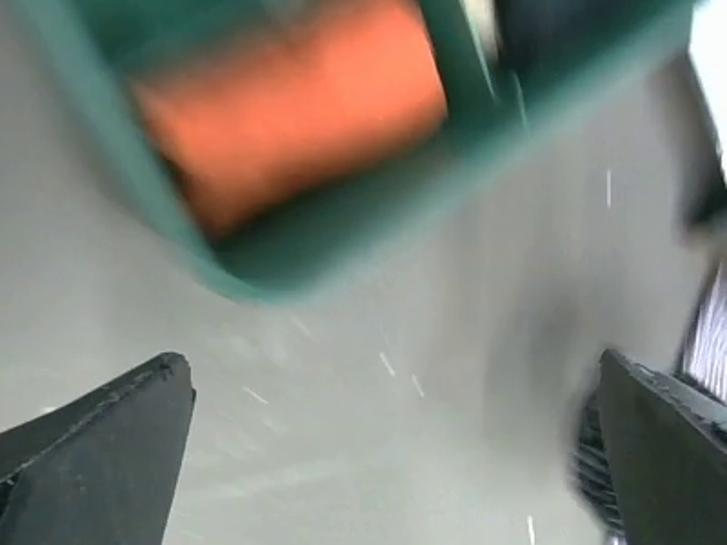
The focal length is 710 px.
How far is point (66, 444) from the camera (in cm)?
9.5
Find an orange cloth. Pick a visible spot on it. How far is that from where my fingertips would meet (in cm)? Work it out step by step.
Where the fingertips would meet: pixel (391, 368), depth ≈ 14.9 cm
Orange cloth: pixel (308, 102), depth ≈ 20.4 cm
Ahead = object depth - fingertip depth = 20.4 - 14.9 = 5.5 cm
Right of the fingertips ≈ -2.4 cm
Down from the fingertips ≈ -6.9 cm
Distance = sqrt(ahead^2 + right^2 + down^2) = sqrt(5.5^2 + (-2.4)^2 + (-6.9)^2) = 9.1 cm
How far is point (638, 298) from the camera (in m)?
0.41
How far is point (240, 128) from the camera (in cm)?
19.3
